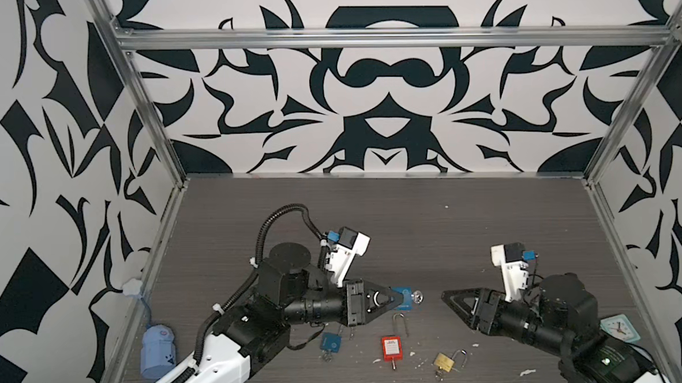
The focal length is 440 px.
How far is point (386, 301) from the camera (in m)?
0.692
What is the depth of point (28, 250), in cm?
73.2
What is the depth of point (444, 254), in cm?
67.7
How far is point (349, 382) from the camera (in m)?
0.878
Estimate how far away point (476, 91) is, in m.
1.088
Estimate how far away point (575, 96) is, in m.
1.106
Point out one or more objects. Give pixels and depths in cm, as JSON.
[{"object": "brass padlock", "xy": [446, 363], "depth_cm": 89.7}, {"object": "red safety padlock", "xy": [392, 347], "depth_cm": 90.3}]
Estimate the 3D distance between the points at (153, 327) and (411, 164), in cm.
78.0
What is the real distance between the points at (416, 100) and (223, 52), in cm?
47.1
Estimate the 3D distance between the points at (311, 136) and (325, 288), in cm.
62.6
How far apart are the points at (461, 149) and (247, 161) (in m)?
0.609
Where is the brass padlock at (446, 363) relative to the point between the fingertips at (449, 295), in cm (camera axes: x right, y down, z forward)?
2.3, 16.5, 15.9
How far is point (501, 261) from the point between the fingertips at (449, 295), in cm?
10.8
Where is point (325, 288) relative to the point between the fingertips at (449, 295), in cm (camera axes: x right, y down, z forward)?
-20.1, -2.6, -8.7
